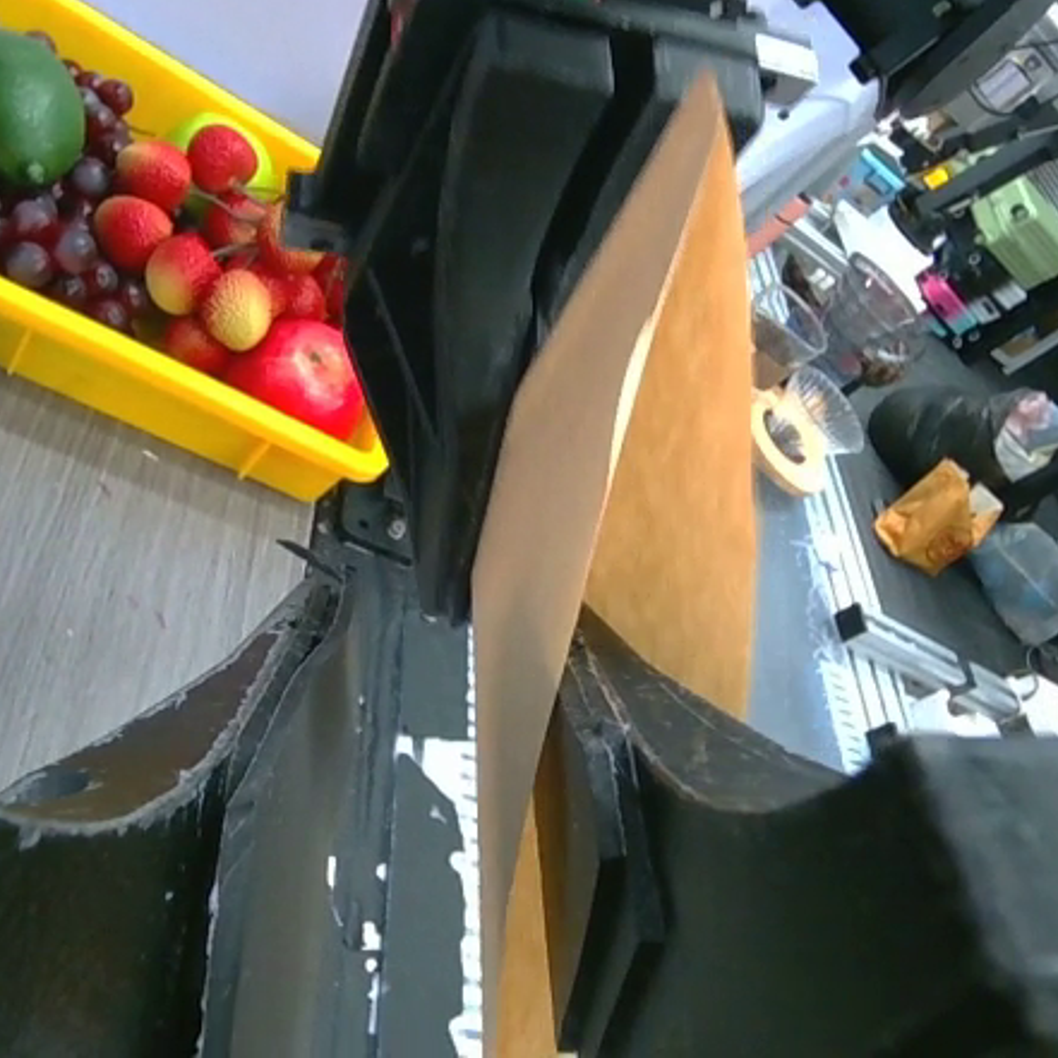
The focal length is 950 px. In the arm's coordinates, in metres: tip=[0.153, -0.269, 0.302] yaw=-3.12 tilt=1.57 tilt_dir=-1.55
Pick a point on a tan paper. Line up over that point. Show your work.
Tan paper: at (653, 327)
Going straight down, the gripper lands at: (439, 602)
Gap right in the image ~ -0.008 m (as if seen from straight overhead; perspective puts the point's pixel right of the landing spot)
Gap up in the image ~ 0.004 m
Image right, in the arm's axes = (cos(yaw), sin(yaw)) = (cos(-3.12), sin(-3.12)) = (-1.000, -0.022)
Image up, in the arm's axes = (-sin(yaw), cos(yaw)) = (0.022, -1.000)
Move = gap right * image right + gap up * image up = -0.008 * (-1.000, -0.022) + 0.004 * (0.022, -1.000) = (0.008, -0.004) m
Target = tip + move = (0.153, -0.269) + (0.008, -0.004) = (0.161, -0.273) m
Length of the move = sqrt(0.008**2 + (-0.004)**2) = 0.009 m
Lined up before the move (within 0.02 m)? 0.009 < 0.02, so yes
